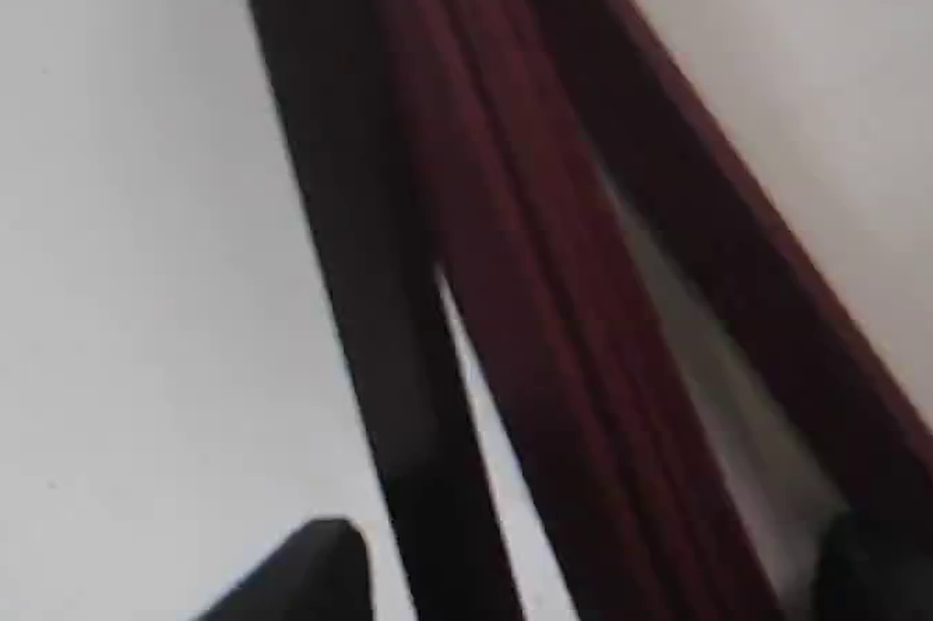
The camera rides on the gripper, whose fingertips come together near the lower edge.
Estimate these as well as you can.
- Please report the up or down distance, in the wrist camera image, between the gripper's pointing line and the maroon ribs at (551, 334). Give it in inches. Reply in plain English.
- In the gripper frame, the vertical correction needed to align with the maroon ribs at (551, 334) is 1.2 inches up.
